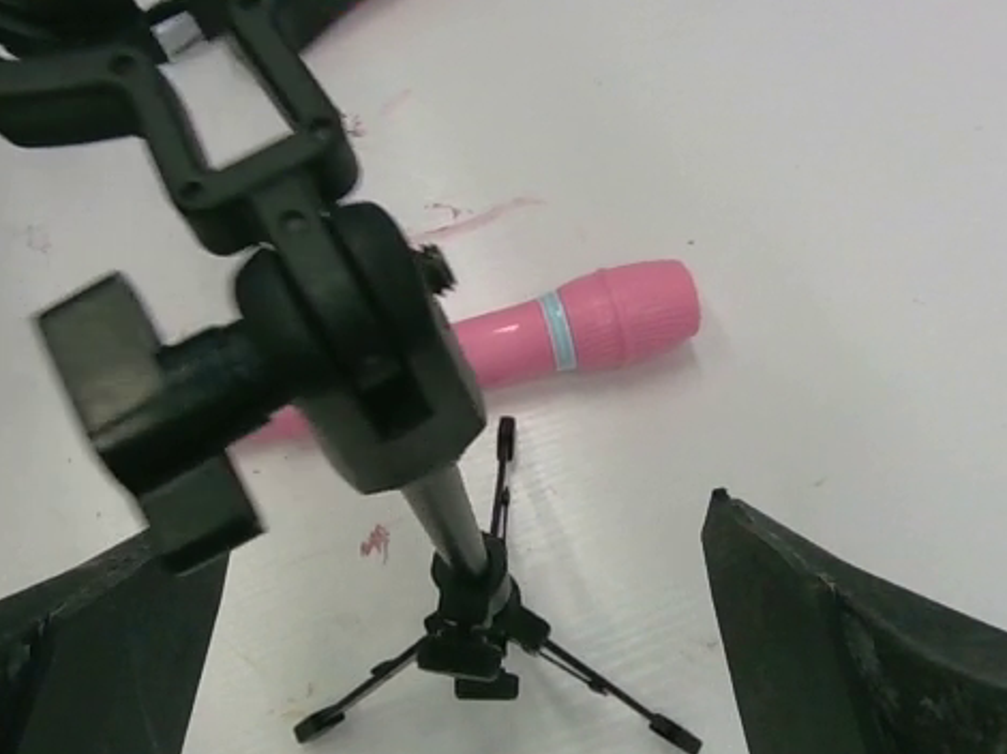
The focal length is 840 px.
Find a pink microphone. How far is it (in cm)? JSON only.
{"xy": [613, 318], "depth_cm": 37.3}
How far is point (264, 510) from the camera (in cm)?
39.1
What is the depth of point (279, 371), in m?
0.08
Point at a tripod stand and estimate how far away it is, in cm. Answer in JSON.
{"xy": [481, 617], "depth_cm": 21.3}
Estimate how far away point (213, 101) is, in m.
0.47
